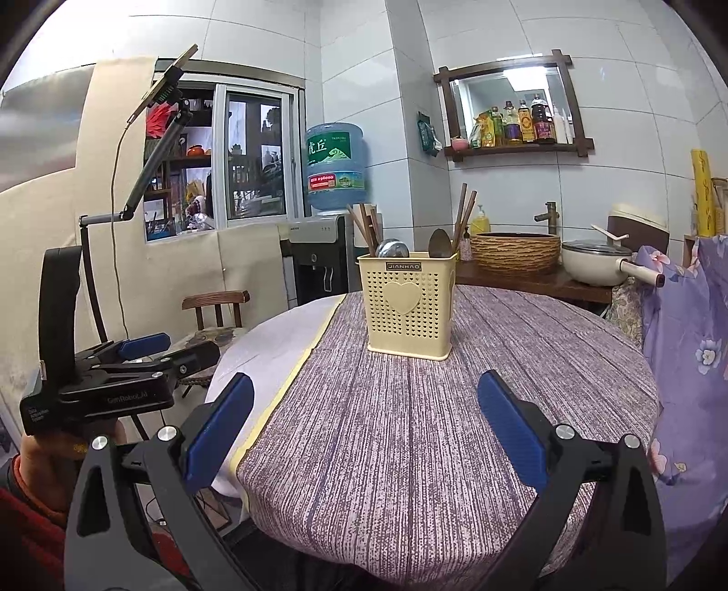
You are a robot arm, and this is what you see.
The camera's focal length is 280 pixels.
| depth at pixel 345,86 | 1148 mm |
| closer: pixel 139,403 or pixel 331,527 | pixel 139,403 |
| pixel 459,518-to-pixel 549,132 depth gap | 705 mm |
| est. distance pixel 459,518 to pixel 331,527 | 97 mm |
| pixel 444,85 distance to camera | 1163 mm |
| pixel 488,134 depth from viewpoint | 1067 mm |
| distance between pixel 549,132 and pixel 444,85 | 645 mm |
